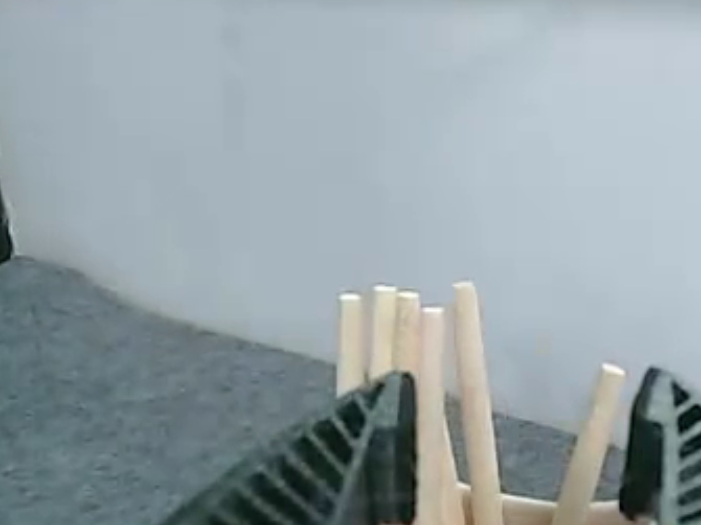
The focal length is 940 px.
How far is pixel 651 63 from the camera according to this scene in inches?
14.41

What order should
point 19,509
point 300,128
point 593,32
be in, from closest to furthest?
point 593,32
point 19,509
point 300,128

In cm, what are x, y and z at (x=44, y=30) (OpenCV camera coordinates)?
(-18.1, -14.0, 59.2)

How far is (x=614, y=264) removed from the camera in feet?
1.346

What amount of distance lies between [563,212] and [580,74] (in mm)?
64

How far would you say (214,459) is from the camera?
1.525 ft

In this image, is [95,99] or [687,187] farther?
[95,99]

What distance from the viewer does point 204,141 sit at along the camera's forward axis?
1.778 ft

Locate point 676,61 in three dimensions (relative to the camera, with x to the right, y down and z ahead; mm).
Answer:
(129, -80, 360)

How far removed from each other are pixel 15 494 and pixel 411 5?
286 millimetres

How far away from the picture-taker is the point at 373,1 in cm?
43.7

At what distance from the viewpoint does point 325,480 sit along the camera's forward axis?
0.369 ft

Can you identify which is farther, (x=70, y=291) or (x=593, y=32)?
(x=70, y=291)

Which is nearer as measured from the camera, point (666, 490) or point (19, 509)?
point (666, 490)

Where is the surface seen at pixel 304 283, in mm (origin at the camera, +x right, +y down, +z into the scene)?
(-25, 11, 532)

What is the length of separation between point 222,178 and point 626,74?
25.3 centimetres

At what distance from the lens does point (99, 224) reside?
2.067 feet

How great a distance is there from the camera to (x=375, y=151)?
0.470m

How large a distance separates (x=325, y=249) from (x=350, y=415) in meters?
0.391

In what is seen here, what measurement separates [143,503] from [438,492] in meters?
0.292

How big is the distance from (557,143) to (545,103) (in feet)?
0.060

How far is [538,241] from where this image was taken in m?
0.431

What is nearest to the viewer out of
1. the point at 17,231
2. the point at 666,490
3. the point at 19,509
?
the point at 666,490
